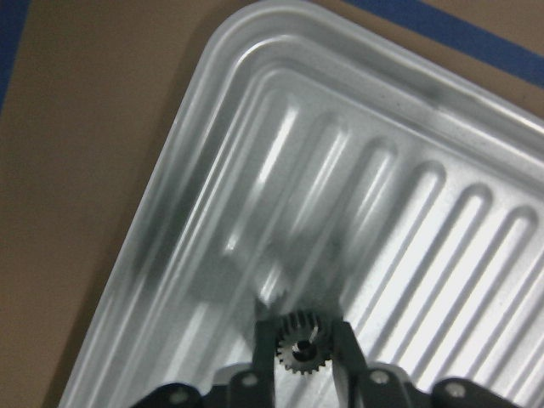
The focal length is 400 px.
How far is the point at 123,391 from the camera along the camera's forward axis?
0.16 meters

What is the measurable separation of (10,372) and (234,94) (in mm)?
144

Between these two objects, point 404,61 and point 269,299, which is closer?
point 404,61

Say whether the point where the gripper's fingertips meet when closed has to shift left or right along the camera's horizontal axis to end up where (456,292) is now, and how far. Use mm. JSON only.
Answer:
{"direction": "right", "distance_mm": 59}

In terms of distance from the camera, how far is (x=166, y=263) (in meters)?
0.15

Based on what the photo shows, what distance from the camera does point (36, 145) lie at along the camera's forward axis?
0.14 meters

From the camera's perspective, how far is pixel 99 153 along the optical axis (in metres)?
0.14

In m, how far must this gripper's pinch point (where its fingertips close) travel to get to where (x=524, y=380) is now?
0.09

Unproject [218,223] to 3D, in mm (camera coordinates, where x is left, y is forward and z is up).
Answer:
(21, 147, -7)

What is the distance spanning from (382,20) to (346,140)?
42 millimetres

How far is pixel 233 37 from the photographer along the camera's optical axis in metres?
0.13

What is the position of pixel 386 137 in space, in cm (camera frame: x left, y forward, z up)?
(-4.0, 14.2, 2.4)

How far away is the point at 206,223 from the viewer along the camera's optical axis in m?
0.15

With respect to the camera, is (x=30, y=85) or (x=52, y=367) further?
(x=52, y=367)

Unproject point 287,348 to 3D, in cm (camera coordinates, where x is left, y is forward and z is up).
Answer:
(-0.5, 14.4, -5.3)

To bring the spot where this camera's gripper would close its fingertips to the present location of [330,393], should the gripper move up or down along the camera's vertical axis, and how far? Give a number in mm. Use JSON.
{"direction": "down", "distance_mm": 20}

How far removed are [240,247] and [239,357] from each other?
0.149ft

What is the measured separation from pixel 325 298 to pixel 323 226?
0.095ft

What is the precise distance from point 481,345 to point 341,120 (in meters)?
0.11

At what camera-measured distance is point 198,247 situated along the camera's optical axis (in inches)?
5.87

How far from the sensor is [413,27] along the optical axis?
137 mm

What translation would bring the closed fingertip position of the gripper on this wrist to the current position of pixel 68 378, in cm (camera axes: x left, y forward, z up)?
(9.6, 0.1, -1.4)

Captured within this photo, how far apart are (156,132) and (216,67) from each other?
33 millimetres

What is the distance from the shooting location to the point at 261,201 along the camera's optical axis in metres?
0.15
